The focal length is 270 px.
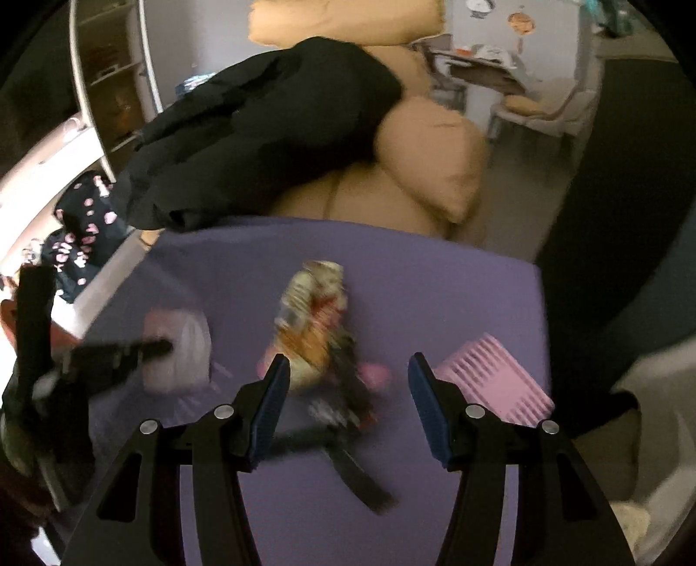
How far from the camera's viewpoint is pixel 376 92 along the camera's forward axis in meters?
0.420

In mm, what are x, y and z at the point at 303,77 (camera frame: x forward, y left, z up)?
(420, 92, 448)

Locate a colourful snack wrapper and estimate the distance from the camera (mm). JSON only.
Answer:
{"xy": [313, 301], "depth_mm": 209}

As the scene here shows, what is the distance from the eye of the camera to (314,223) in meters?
0.324

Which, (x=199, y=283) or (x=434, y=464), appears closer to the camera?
(x=434, y=464)

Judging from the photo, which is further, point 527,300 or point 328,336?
point 527,300

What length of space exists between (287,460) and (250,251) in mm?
233

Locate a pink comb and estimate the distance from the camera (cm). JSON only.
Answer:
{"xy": [496, 383], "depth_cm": 14.5}

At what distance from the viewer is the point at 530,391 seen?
0.138m

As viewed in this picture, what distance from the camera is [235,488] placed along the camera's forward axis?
4.7 centimetres

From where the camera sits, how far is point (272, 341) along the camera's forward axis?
22.4 centimetres

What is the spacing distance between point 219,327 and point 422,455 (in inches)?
8.20

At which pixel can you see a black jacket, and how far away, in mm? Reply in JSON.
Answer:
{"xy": [270, 126], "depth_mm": 382}

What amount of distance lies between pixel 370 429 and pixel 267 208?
0.330 m

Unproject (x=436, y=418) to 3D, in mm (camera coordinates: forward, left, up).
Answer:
(78, -29, -41)

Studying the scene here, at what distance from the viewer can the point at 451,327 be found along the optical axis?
21.7 centimetres

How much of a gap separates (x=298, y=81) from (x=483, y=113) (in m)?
2.265

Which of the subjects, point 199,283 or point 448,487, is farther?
point 199,283

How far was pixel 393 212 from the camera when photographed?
378 mm

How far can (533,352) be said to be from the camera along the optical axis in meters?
0.191
